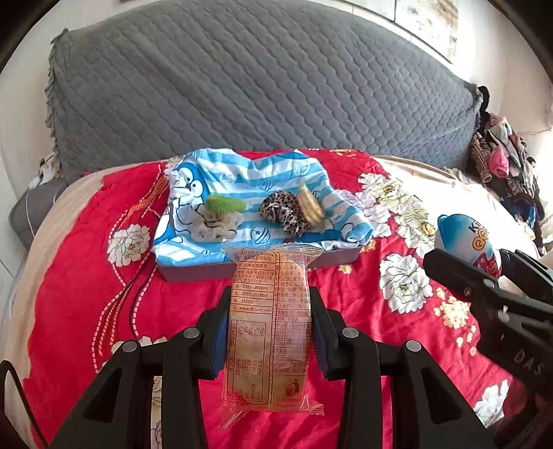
<question>i need the depth for the snack packet seen at (x=268, y=321)</question>
<answer>3.5 inches</answer>
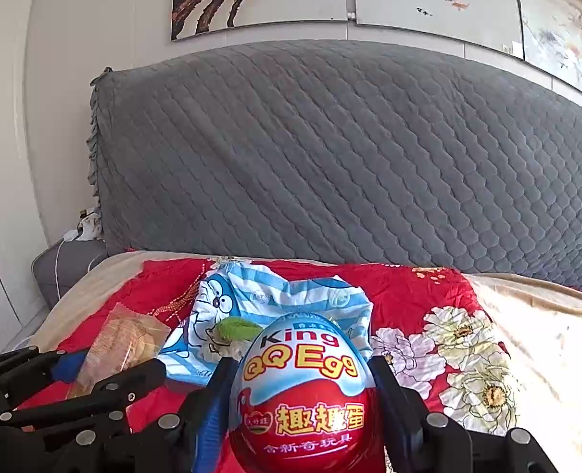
<question>i need the depth for the spot at pixel (x=104, y=176)</question>
<answer>32.0 inches</answer>
